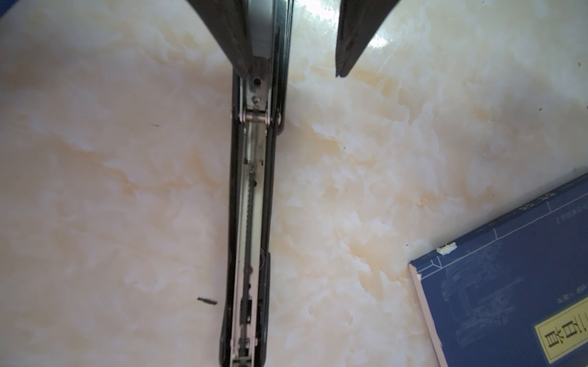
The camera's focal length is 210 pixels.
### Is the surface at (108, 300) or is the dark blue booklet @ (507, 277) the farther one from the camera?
the dark blue booklet @ (507, 277)

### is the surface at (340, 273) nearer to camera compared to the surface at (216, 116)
no

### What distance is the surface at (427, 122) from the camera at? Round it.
approximately 15 cm

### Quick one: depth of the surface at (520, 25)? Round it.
approximately 15 cm

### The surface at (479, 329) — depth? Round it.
approximately 16 cm

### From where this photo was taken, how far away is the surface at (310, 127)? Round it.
approximately 14 cm

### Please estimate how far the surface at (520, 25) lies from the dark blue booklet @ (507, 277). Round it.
approximately 18 cm

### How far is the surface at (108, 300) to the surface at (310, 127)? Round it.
approximately 17 cm

